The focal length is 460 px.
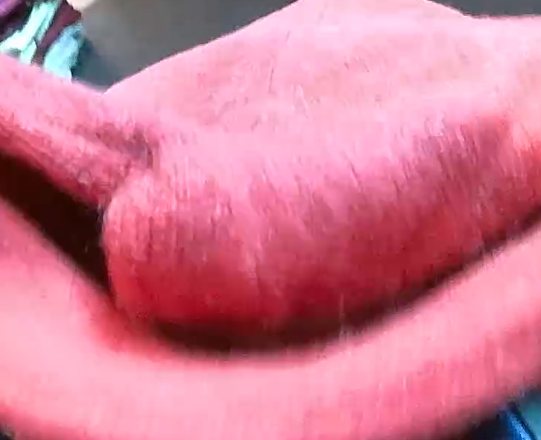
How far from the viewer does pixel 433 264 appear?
0.255 feet

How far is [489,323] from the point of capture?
0.216 ft

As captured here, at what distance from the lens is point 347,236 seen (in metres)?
0.075

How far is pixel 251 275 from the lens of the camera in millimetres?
73

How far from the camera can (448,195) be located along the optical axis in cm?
7.7

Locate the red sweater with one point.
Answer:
(269, 237)

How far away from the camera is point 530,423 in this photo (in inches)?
2.73

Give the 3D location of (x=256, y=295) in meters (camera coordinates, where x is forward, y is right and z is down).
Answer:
(0.074, -0.002, 0.012)

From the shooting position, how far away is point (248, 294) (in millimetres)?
74

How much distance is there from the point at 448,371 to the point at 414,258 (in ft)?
0.071

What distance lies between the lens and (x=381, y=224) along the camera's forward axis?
0.076m

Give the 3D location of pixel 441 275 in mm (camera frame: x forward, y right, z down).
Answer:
(78, 31, 10)
